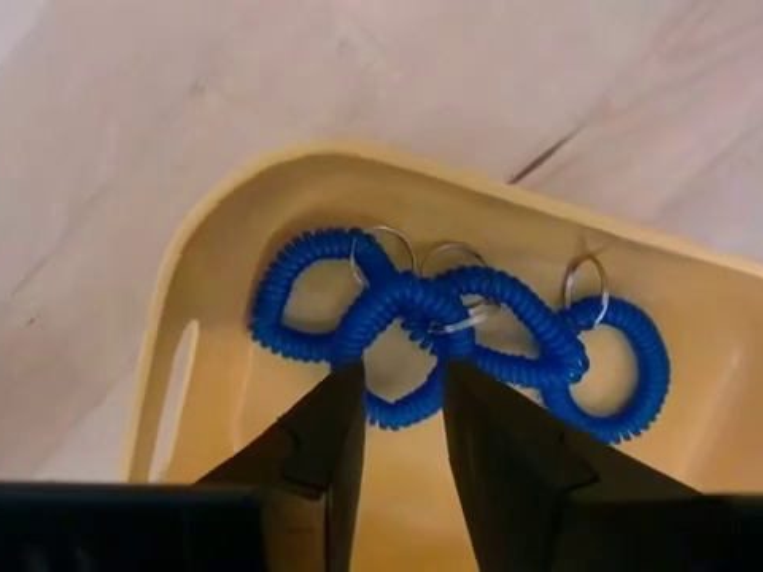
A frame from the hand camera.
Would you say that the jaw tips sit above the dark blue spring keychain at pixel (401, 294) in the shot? no
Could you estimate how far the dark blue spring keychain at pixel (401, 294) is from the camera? approximately 6.6 in
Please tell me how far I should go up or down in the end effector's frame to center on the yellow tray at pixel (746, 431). down by 2.1 in
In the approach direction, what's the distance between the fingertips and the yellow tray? approximately 2.3 in
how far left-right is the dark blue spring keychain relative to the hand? right by 0.4 in
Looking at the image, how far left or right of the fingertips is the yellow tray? right by 5.4 in
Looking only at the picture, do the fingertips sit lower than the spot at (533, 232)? yes
